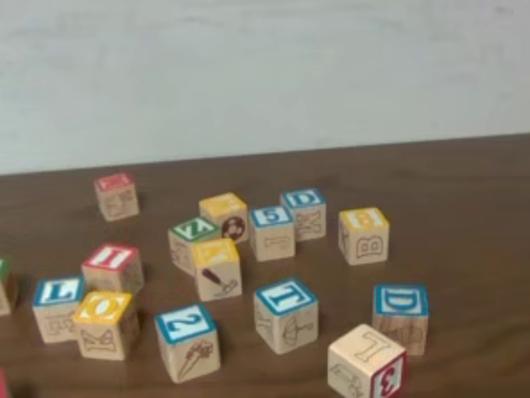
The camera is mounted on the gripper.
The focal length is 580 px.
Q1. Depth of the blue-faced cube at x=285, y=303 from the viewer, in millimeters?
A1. about 348 mm

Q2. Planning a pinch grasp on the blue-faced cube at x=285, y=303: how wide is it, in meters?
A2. about 0.041 m

